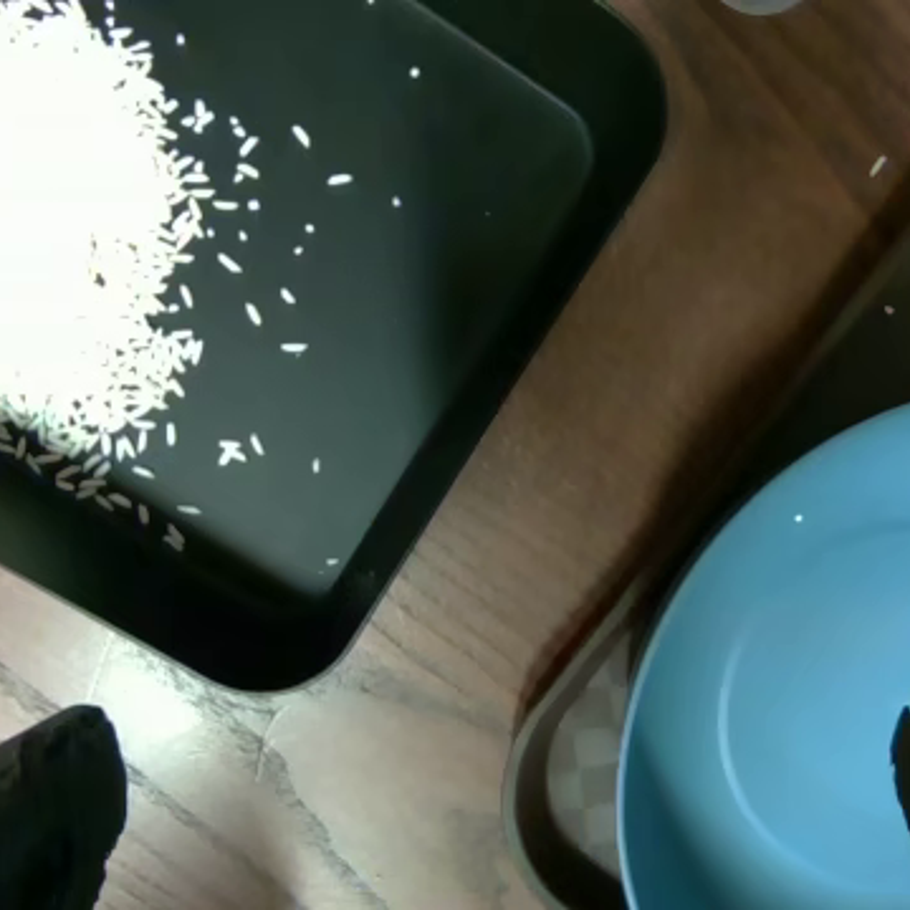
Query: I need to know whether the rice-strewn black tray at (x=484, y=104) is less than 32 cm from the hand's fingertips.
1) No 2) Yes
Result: 2)
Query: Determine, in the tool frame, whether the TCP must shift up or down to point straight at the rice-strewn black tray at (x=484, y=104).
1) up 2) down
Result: 1)
